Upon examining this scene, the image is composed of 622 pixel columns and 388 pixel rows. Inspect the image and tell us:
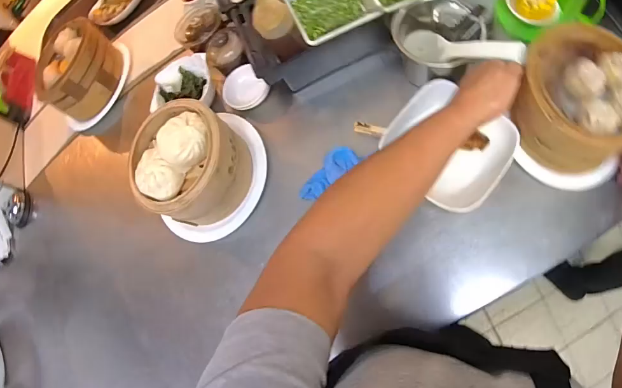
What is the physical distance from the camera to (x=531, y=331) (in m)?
1.113

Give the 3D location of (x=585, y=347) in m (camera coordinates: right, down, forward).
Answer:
(0.881, 0.514, 0.978)

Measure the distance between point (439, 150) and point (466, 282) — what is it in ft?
0.720

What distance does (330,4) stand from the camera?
1.834 feet

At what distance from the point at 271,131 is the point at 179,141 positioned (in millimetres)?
158

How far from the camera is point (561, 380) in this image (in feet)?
0.703

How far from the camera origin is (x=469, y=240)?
1.536 ft

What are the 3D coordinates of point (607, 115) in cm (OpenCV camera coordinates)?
(30.3, -9.1, 31.7)

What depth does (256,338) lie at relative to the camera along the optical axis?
230 mm

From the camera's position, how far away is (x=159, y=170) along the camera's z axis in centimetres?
45.2

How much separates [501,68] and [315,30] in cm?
30.0

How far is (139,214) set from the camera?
1.961 feet

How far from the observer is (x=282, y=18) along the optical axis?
0.453 m

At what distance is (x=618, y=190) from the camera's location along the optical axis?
1.356ft

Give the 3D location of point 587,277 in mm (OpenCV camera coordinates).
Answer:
(899, 274, 1030)
